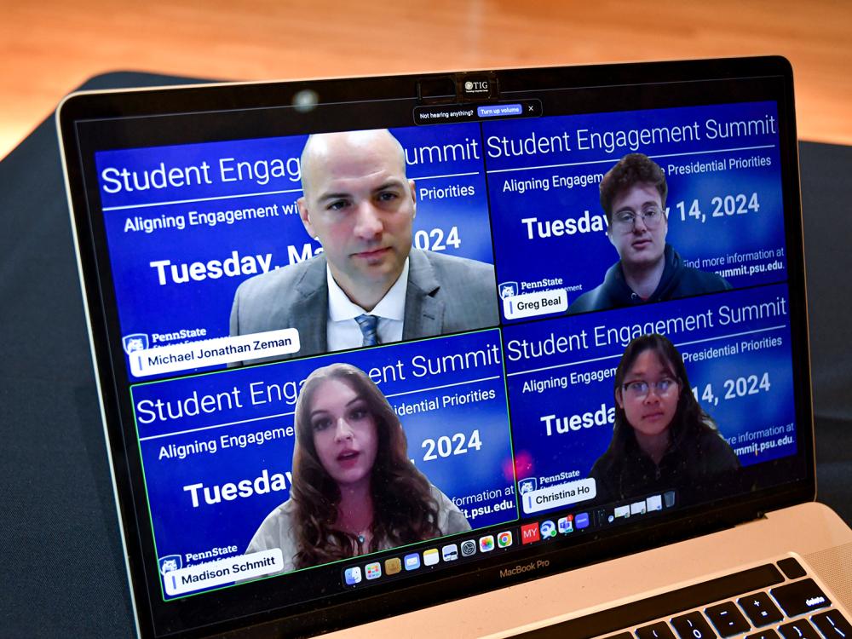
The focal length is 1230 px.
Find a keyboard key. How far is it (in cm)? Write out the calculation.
Position in the image: (800, 597)
Edge pixels: (772, 595), (827, 598)
Size in pixels = sqrt((827 - 772)^2 + (598 - 595)^2) = 55 px
Physical size ≈ 2.6 cm
Depth = focal length * physical size / size in pixels = 1230 * 2.6 / 55 = 58.1 cm
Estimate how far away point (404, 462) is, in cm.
57.1
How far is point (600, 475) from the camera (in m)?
0.602
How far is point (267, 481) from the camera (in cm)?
55.4
